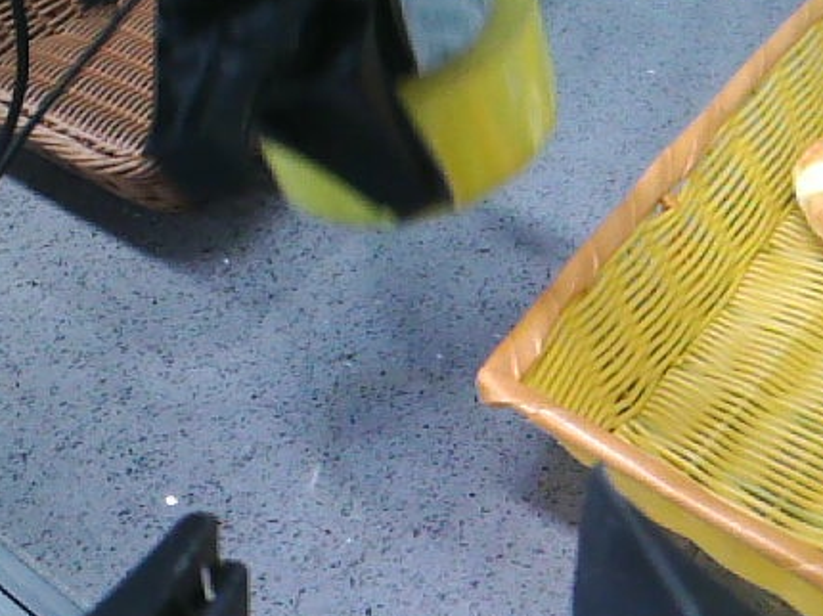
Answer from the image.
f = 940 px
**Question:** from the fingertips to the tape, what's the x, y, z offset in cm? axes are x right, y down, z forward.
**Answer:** (2.5, -9.7, 16.8)

